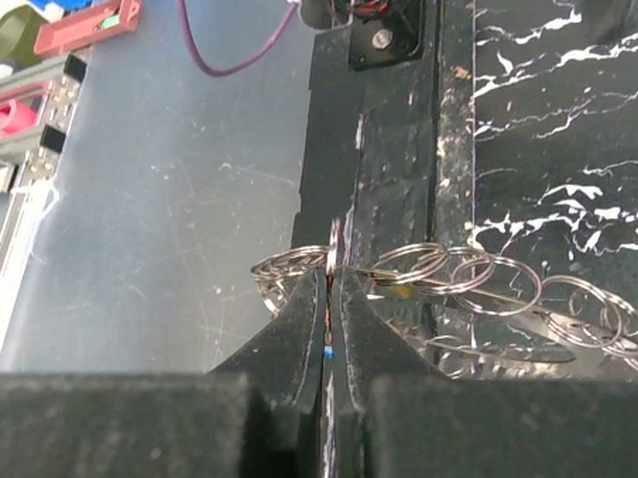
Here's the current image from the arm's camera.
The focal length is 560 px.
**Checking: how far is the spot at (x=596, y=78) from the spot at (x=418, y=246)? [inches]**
6.8 inches

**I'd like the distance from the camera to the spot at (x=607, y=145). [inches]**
14.0 inches

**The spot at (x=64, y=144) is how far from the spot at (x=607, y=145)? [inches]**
25.1 inches

